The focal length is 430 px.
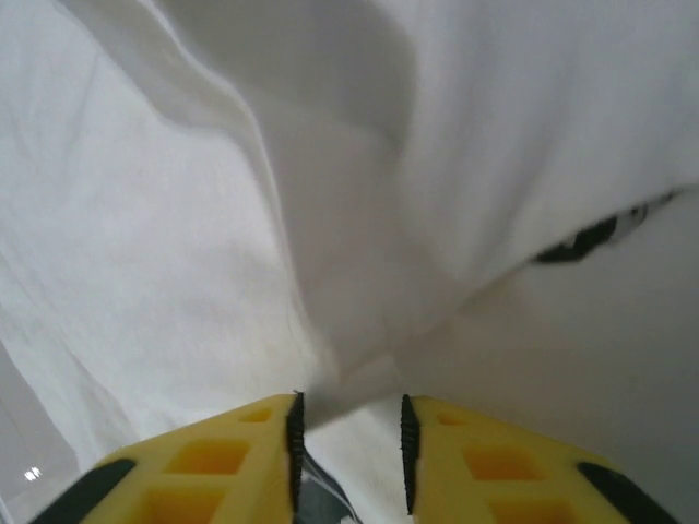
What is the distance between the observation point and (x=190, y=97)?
0.389ft

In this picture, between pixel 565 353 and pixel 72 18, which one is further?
pixel 72 18

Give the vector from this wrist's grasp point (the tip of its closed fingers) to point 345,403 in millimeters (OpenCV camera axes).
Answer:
(-2, 0, 7)

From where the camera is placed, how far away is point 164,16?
0.391ft

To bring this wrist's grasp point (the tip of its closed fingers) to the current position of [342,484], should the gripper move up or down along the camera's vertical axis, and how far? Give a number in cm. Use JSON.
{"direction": "down", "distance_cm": 2.3}

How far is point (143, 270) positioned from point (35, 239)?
0.069m

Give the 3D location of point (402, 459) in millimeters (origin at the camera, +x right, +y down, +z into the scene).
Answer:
(13, 47, 101)

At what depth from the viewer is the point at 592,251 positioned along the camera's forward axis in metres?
0.076

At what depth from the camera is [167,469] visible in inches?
2.43

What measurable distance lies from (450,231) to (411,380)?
1.36 inches

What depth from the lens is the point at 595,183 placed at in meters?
0.074

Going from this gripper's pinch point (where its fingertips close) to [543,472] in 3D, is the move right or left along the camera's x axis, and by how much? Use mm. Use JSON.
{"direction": "right", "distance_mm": 27}

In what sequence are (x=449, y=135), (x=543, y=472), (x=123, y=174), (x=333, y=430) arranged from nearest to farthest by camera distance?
(x=543, y=472), (x=449, y=135), (x=333, y=430), (x=123, y=174)

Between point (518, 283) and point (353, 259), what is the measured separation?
0.119 ft

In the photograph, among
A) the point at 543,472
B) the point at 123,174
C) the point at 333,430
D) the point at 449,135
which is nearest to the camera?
the point at 543,472

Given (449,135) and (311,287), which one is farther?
(311,287)

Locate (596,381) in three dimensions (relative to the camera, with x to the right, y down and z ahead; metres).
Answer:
(0.046, 0.022, 0.079)

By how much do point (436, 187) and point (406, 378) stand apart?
0.140ft

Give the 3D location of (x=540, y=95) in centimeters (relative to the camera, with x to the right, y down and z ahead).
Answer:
(3.5, -3.0, 7.6)

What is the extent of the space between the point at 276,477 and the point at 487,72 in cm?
8.0

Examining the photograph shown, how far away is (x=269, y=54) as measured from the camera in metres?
0.104

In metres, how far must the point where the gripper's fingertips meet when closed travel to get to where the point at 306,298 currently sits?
0.030

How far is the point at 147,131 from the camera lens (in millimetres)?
129

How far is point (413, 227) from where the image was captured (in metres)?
0.092

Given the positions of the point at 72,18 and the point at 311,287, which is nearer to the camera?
the point at 311,287

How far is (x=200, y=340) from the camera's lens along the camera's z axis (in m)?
0.130

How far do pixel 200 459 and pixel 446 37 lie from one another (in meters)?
0.089
